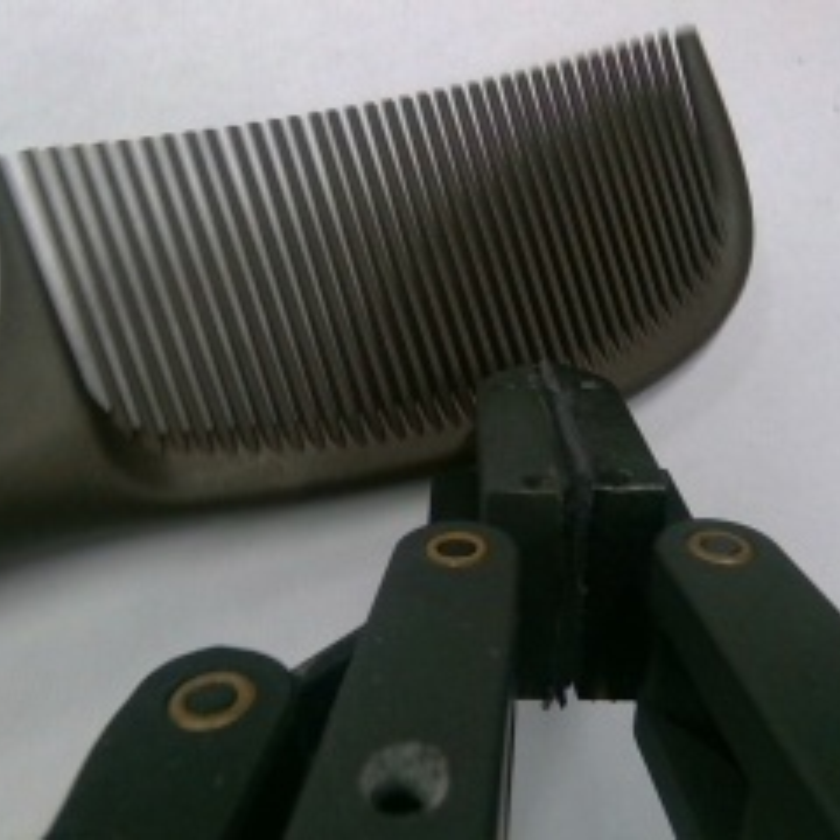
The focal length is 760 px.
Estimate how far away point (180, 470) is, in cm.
9.3
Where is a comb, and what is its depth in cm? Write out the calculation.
Pixel: (278, 278)
Opposite edges: (172, 135), (255, 500)
Span in pixels = √((255 - 172)² + (500 - 135)²) = 374 px
Actual span ≈ 4.9 cm
Depth = focal length · actual span / span in pixels = 760 · 4.9 / 374 = 10.0 cm
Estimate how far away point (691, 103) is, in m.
0.127
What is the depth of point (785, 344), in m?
0.132
